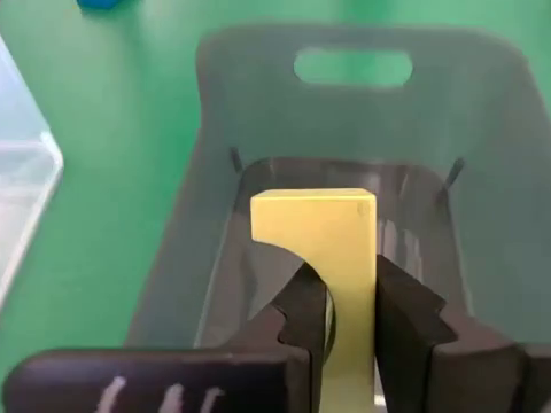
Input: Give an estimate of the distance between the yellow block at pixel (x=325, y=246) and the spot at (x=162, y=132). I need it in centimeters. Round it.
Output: 19 cm
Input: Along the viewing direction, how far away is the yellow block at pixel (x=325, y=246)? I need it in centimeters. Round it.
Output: 9 cm
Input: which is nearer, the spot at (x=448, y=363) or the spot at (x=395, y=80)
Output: the spot at (x=448, y=363)
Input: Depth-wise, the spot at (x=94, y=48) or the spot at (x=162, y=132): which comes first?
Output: the spot at (x=162, y=132)
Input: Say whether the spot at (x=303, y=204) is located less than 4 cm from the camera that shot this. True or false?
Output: false
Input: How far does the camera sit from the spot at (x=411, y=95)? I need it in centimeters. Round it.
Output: 18 cm
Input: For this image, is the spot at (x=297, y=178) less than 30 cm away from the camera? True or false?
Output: true
